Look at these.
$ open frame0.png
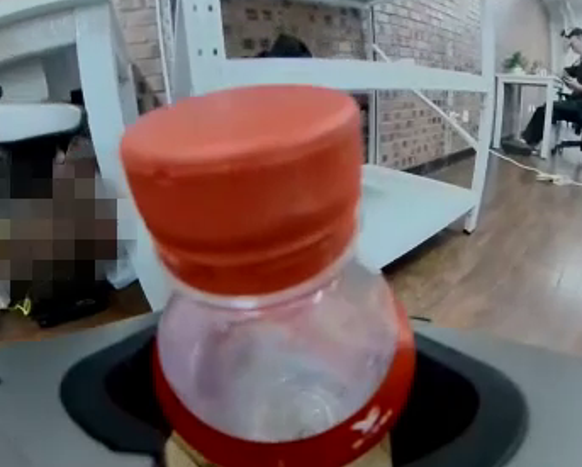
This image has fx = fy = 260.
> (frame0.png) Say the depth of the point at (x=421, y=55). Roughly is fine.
124 centimeters
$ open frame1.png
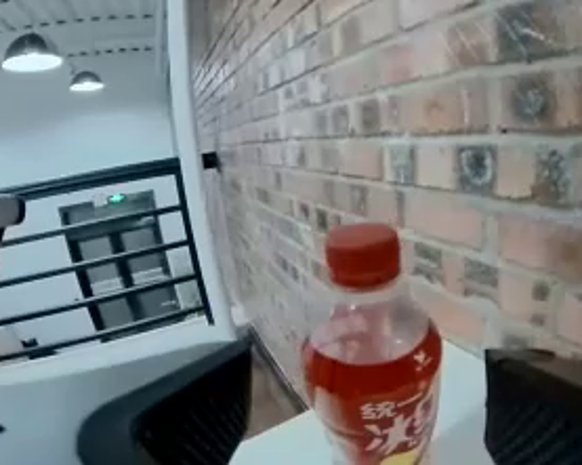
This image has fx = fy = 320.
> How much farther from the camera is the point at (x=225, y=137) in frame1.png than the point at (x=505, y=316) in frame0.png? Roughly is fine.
71 centimeters
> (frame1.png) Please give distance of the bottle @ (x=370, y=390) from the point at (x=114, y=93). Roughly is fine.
638 centimeters
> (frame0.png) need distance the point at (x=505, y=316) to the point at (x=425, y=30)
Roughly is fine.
163 centimeters
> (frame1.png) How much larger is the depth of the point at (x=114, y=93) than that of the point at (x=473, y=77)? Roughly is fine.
486 centimeters
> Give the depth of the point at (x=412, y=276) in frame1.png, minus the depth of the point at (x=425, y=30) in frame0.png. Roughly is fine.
-78 centimeters
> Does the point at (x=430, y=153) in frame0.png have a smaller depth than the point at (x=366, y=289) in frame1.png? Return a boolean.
False
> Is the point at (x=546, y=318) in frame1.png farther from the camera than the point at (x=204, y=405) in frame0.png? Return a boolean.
True
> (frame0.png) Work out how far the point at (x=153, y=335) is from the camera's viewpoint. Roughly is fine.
9 centimeters
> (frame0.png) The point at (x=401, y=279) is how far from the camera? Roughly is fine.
79 centimeters
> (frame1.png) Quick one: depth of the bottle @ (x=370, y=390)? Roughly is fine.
13 centimeters
